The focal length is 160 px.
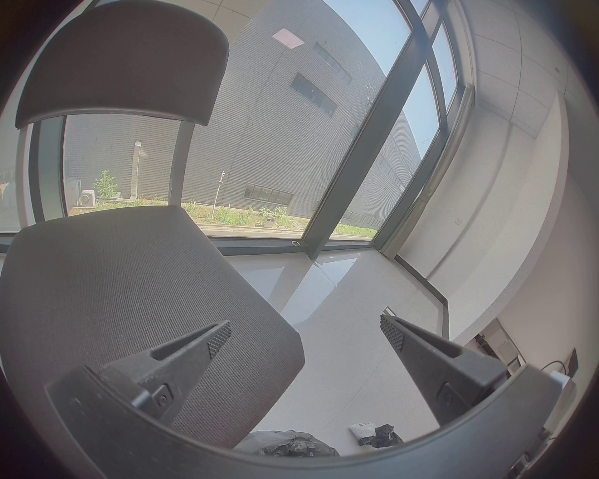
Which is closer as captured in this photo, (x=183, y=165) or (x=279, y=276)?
(x=183, y=165)

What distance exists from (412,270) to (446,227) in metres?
0.81

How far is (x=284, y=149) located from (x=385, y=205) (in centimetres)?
157.8

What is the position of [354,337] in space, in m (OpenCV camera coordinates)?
(0.293, 0.518, 0.758)

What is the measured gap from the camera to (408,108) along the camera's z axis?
1.00 meters

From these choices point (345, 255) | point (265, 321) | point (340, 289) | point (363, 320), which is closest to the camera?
point (265, 321)

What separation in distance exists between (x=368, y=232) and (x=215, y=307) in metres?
2.15

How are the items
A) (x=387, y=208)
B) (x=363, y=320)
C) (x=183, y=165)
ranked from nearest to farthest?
(x=183, y=165), (x=363, y=320), (x=387, y=208)

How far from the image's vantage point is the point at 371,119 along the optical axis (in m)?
0.84

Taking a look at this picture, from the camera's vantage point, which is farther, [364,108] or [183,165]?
[364,108]

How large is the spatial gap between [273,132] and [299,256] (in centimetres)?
83.2

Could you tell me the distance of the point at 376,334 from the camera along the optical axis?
0.83m

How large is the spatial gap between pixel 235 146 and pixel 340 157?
2.249ft

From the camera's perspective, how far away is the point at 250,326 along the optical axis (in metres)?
0.16

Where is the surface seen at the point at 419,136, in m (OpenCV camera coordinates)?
(1.353, -1.174, 1.360)

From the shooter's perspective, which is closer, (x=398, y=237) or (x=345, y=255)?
(x=345, y=255)

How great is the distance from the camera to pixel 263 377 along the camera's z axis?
0.12 meters

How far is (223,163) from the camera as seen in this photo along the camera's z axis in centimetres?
63.6

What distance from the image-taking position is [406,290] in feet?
5.22

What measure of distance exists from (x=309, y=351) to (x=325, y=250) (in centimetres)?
95.6

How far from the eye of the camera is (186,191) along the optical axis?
61.2cm

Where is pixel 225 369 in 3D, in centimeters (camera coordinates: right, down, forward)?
(-6.5, 11.3, 11.0)

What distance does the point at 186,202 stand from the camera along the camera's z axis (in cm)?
63.7
